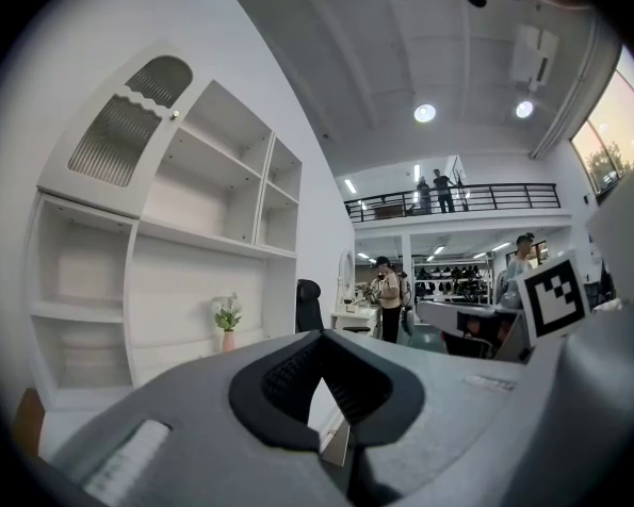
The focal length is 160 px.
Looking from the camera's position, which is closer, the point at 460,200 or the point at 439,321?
the point at 439,321

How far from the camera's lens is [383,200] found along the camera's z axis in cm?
417.5

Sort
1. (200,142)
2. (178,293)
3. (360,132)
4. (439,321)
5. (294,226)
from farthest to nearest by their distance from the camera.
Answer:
(360,132) > (294,226) > (178,293) > (200,142) > (439,321)

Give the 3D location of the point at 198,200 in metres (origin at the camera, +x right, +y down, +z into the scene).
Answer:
(-0.542, -0.240, 0.629)

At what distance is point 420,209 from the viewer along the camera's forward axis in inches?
134.05

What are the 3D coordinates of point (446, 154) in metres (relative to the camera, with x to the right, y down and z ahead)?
(3.615, -2.784, 3.313)

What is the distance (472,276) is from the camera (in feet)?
8.938

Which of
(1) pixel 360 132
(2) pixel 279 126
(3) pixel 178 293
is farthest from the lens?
(1) pixel 360 132

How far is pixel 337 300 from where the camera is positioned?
6.109ft

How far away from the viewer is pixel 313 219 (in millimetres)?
1509

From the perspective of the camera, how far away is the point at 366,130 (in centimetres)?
384.2

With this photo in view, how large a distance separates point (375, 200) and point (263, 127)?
4.670 m

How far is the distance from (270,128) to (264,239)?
62.3cm

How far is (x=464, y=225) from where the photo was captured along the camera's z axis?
2768 mm

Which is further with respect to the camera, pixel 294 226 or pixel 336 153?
pixel 336 153

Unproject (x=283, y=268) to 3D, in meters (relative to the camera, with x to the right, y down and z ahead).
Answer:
(-0.185, 0.087, 0.891)

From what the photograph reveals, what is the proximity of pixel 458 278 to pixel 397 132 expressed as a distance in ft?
13.581

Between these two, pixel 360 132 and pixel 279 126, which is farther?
pixel 360 132

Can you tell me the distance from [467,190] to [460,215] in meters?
0.904

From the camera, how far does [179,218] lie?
55.8cm

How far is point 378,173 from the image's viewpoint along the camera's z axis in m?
4.682

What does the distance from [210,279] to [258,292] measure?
1.003 feet

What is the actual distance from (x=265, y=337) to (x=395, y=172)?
549.2 centimetres
